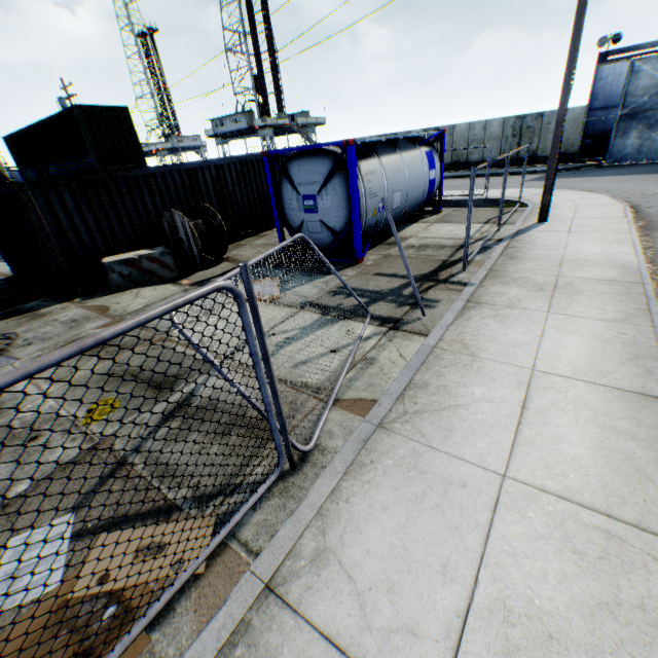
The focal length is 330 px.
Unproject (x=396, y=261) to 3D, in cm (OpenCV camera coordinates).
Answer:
(183, -183, 892)

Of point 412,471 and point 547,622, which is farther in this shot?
point 412,471

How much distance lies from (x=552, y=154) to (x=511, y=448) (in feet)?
33.5

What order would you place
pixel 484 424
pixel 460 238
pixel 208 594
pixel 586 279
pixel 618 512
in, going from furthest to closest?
pixel 460 238
pixel 586 279
pixel 484 424
pixel 618 512
pixel 208 594

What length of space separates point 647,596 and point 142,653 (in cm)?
346

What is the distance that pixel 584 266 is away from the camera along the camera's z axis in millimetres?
7188

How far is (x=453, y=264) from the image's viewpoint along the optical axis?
821 cm

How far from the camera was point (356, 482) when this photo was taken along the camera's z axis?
3.22m

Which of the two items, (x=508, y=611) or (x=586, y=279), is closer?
(x=508, y=611)

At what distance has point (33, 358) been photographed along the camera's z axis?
6336 millimetres

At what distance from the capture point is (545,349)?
476 centimetres

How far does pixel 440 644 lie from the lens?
2.13 metres

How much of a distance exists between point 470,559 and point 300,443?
1.91 meters

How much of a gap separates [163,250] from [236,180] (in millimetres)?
4923

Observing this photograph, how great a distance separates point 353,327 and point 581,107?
88.5 ft

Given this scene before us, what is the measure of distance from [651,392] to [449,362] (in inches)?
87.2

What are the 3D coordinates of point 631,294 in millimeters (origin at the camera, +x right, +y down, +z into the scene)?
(5407, -615, 5875)

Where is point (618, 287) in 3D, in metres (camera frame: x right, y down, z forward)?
(5.43, -0.78, 6.17)

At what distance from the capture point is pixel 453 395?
414cm

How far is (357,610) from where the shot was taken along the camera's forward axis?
234 centimetres

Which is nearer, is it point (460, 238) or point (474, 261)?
point (474, 261)

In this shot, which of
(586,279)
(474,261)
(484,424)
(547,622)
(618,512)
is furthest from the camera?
(474,261)

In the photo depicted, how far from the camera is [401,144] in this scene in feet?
35.6
